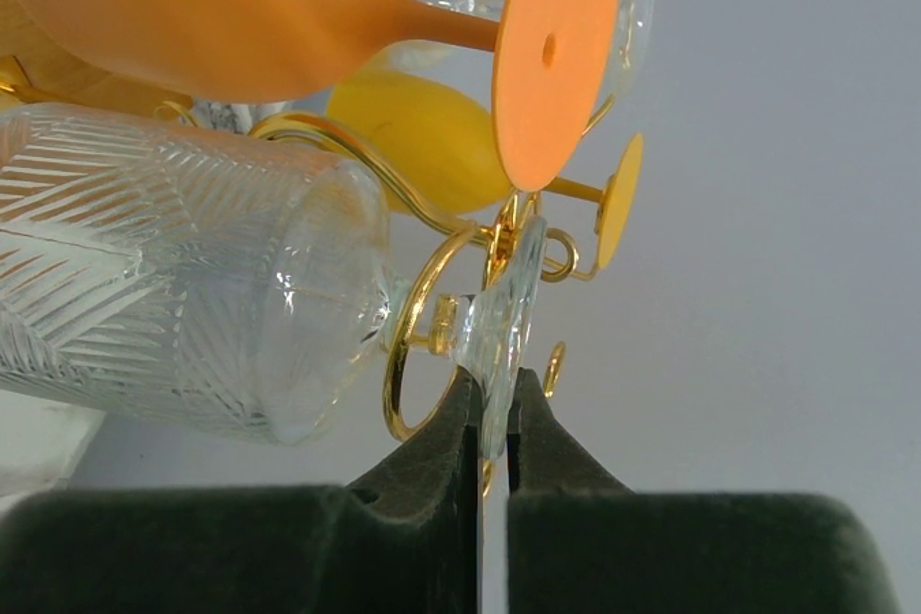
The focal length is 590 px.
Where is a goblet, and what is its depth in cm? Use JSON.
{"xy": [173, 288], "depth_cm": 11.7}
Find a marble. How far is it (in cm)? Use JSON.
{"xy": [17, 438], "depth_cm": 39.3}
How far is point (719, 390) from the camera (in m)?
0.41
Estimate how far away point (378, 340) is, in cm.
14.2
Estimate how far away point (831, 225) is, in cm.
44.0
